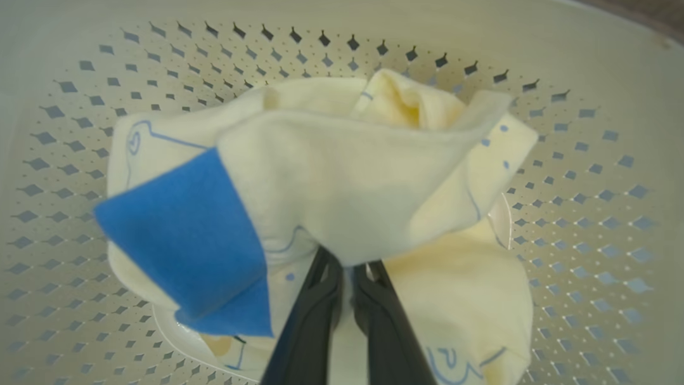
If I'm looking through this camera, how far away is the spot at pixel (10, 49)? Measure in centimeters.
approximately 12.2 centimeters
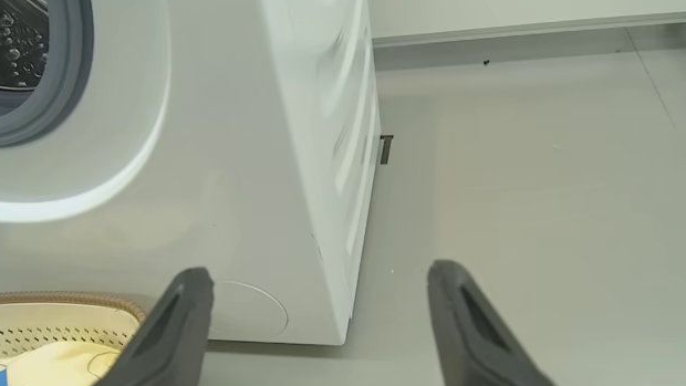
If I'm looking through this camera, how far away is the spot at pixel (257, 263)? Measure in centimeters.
approximately 51.7 centimeters
